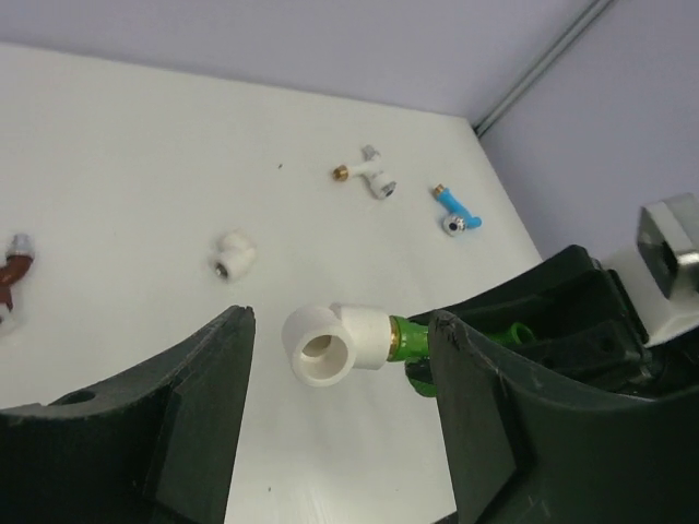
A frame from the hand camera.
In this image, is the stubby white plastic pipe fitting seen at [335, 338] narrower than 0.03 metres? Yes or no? no
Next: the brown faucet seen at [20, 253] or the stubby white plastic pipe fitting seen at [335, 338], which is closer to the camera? The stubby white plastic pipe fitting is in front.
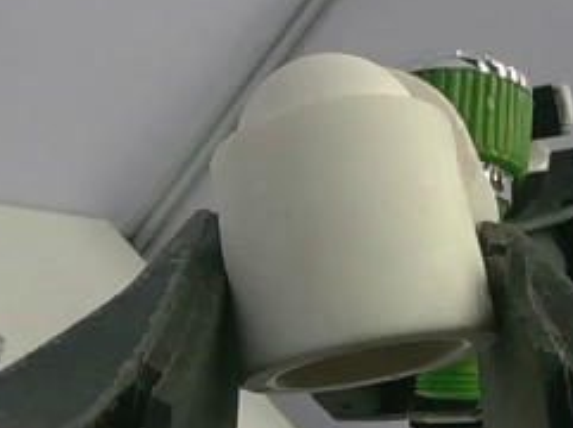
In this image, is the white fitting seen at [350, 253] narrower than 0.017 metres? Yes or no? no
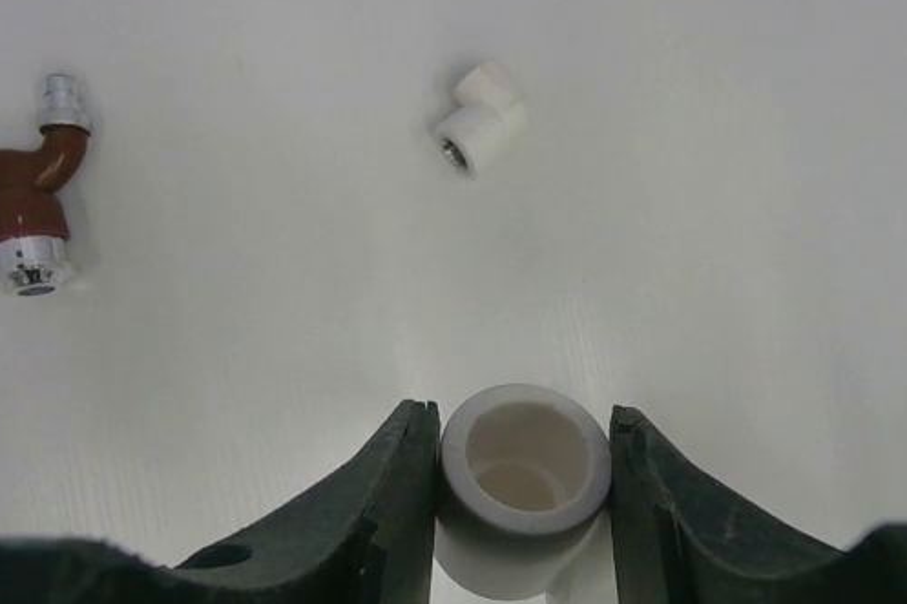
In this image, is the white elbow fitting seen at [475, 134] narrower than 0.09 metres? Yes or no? yes
